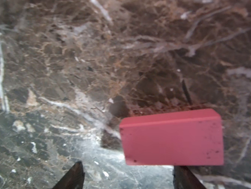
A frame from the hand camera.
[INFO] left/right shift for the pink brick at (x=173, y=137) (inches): 1.1 to the right
